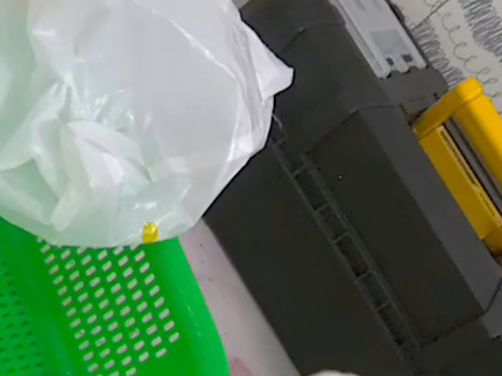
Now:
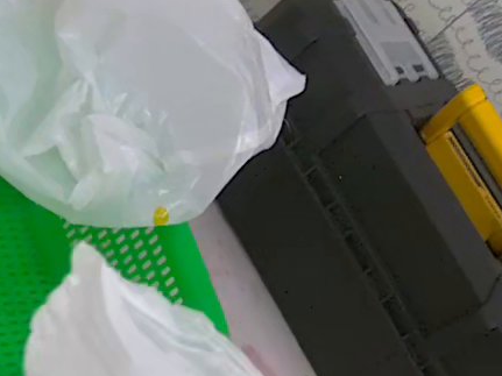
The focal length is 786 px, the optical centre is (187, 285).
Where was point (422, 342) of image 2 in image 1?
[419, 351]
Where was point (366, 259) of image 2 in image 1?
[359, 263]
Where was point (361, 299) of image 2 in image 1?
[354, 306]
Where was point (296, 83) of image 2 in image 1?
[283, 77]
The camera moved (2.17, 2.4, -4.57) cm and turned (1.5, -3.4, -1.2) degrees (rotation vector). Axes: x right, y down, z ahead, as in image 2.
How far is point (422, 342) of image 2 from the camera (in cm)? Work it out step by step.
Same point in image 1: (419, 351)
Lens distortion: small
With the camera's turn undone = (419, 351) rotated by (-1.5, 3.4, 1.2) degrees = (470, 379)
Parallax in x = 470 - 422 = 48 px
Pixels from centre = 470 - 187 = 283 px
Depth = (focal length * move right - pixels from centre * move ahead) / parallax = (786 * 2.17 - 283 * (-4.57)) / 48 = (1705.62 - (-1293.31)) / 48 = 2998.93 / 48 = 62.5 cm
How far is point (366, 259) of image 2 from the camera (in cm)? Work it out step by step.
Same point in image 1: (359, 263)
Lens distortion: small
With the camera's turn undone = (359, 263) rotated by (-1.5, 3.4, 1.2) degrees = (409, 288)
Parallax in x = 409 - 366 = 43 px
Pixels from centre = 409 - 187 = 222 px
Depth = (focal length * move right - pixels from centre * move ahead) / parallax = (786 * 2.17 - 222 * (-4.57)) / 43 = (1705.62 - (-1014.54)) / 43 = 2720.16 / 43 = 63.3 cm
